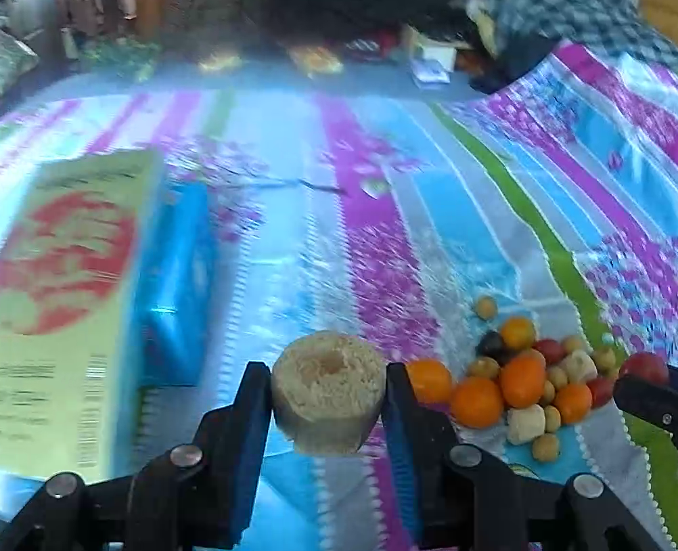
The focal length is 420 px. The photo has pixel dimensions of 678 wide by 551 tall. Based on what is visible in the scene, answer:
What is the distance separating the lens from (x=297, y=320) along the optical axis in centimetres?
35.4

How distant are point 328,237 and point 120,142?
43.0 centimetres

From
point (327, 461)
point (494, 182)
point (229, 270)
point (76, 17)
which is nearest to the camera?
point (327, 461)

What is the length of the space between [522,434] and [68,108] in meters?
1.016

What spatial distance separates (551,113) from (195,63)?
928 millimetres

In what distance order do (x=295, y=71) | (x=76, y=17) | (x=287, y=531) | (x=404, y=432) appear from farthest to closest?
(x=76, y=17)
(x=295, y=71)
(x=287, y=531)
(x=404, y=432)

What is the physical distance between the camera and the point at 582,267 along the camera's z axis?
1.504 feet

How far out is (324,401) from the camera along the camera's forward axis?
103 mm

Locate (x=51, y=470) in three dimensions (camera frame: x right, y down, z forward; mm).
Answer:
(-134, 93, 145)

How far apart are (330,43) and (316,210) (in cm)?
116.0

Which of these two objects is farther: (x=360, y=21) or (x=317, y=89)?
(x=360, y=21)

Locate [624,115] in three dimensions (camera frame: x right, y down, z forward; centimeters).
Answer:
(56.1, -31.0, 62.6)

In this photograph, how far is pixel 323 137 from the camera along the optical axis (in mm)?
662

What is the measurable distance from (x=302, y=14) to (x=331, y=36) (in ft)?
0.451

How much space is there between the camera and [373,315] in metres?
0.373

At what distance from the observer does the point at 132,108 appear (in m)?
0.732

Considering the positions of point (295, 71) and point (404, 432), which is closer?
point (404, 432)

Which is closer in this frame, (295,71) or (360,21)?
(295,71)

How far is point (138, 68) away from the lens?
84.9 cm

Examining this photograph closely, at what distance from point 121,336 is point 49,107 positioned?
91.1cm

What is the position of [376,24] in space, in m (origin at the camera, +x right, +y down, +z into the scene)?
(0.143, -0.899, 1.290)

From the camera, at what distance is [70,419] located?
0.534 ft

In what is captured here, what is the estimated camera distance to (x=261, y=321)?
13.85 inches
